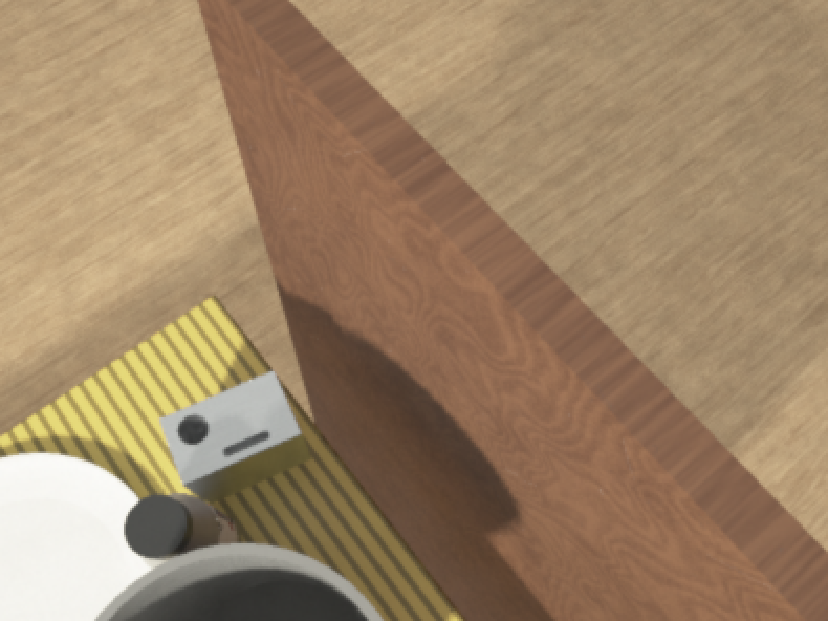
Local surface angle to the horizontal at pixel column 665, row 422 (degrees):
0
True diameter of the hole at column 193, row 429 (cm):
1.8
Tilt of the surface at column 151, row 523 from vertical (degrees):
90
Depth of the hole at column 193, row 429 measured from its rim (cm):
3.6
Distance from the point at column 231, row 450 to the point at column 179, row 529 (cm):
7.4
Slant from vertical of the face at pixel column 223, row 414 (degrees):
90
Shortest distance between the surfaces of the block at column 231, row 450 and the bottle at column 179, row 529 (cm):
0.5
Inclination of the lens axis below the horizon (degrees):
65
